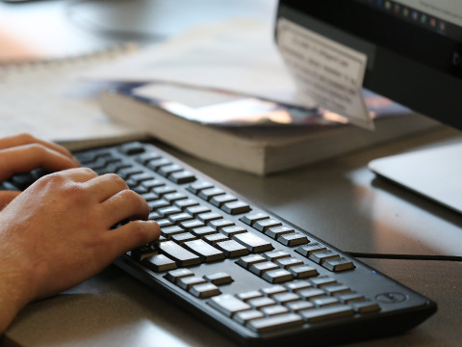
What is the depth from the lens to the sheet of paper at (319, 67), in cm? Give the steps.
Edge pixels: (280, 17), (374, 129)
Physical size parallel to the image plane ≈ 12.5 cm
Size in pixels = √((374 − 280)² + (129 − 17)²) = 146 px
Focal length ≈ 1700 px
Depth = focal length × physical size ÷ size in pixels = 1700 × 12.5 ÷ 146 = 145.5 cm
